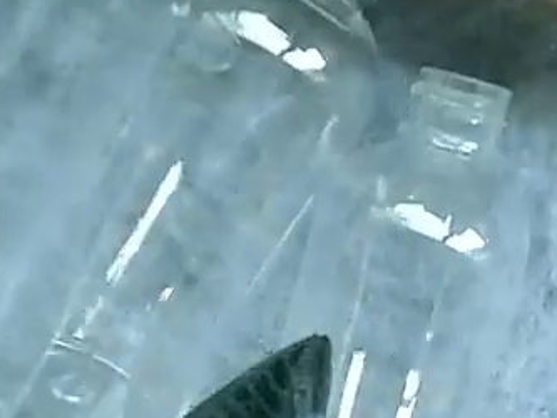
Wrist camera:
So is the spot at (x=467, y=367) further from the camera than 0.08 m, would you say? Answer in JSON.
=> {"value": true}
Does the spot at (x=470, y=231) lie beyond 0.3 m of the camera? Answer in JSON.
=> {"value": false}
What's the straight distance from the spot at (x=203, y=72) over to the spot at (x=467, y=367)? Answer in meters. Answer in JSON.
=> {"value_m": 0.086}
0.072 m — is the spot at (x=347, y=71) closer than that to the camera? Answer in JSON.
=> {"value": false}
